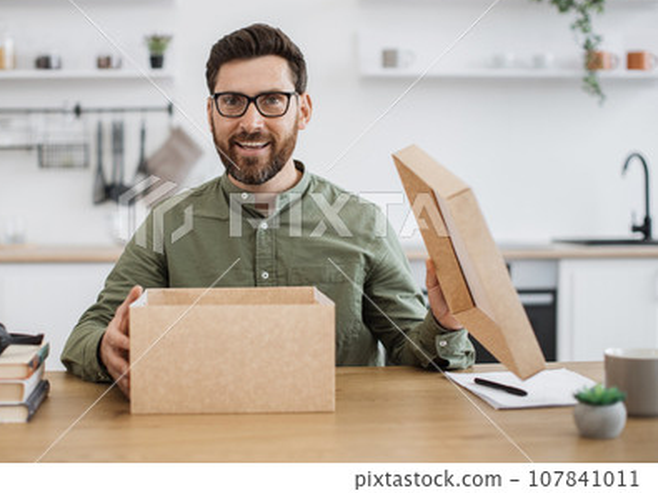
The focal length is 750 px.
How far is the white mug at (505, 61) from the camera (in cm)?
359.8
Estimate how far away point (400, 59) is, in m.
3.549
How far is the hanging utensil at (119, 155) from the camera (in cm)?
365.0
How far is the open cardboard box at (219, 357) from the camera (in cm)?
109.5
